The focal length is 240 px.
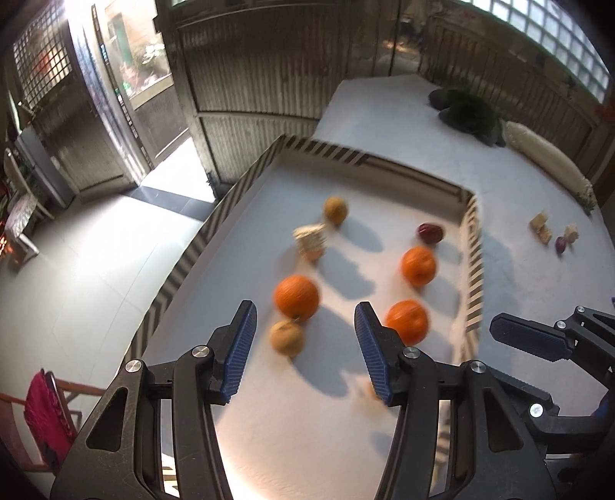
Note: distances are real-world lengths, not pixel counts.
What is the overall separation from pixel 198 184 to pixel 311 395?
1.527 m

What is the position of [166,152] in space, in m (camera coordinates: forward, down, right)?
(1.574, -0.803, -1.120)

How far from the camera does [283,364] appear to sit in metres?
0.155

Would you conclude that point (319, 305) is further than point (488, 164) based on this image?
No

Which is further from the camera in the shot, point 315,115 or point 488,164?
point 315,115

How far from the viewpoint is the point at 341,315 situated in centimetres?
17.4

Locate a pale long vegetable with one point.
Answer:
(546, 161)

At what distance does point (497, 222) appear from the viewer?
0.221 m

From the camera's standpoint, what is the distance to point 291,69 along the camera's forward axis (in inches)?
22.28

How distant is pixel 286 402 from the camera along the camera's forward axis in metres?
0.140

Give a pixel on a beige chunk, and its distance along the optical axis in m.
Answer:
[311, 242], 0.180 m

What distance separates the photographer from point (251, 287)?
18.6 cm

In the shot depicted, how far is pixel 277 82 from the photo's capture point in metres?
0.622

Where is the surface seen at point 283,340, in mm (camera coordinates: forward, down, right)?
(145, 57, -13)

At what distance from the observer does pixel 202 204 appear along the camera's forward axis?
1.298m

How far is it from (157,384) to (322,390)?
4.60 inches

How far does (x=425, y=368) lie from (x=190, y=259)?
17.0 centimetres

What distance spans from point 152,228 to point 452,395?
151.4 centimetres

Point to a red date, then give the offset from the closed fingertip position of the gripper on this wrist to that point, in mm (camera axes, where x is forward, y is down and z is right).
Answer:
(429,233), offset (64, -51, 115)

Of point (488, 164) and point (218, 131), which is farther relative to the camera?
point (218, 131)

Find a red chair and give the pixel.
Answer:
(46, 408)
